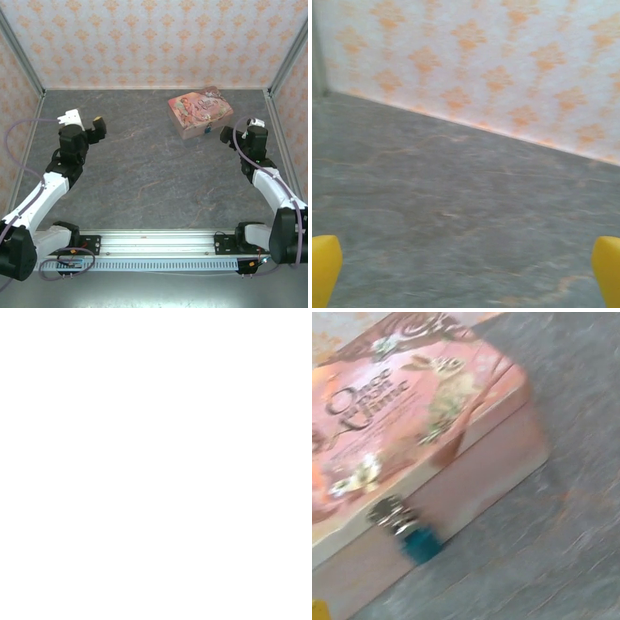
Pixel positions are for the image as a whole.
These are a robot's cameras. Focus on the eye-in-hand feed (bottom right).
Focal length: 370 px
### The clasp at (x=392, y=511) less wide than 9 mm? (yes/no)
No.

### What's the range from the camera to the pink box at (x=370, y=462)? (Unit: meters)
0.233 m.

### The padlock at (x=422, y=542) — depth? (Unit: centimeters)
25.0 cm.

